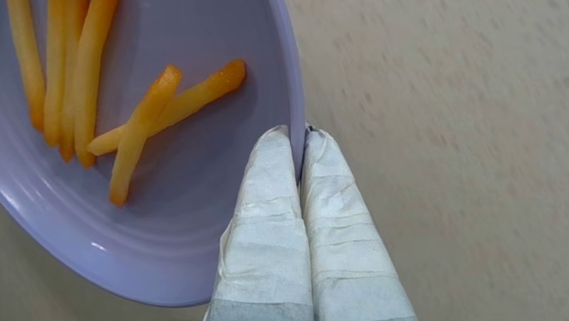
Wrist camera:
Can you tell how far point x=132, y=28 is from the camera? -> 196 millimeters.
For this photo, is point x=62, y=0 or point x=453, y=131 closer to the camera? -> Point x=62, y=0.
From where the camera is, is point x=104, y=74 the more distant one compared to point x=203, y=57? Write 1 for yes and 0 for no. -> 1
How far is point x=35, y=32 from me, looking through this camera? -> 214 millimeters.
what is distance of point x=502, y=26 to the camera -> 211 millimeters.
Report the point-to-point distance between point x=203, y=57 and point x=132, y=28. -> 44 millimeters.
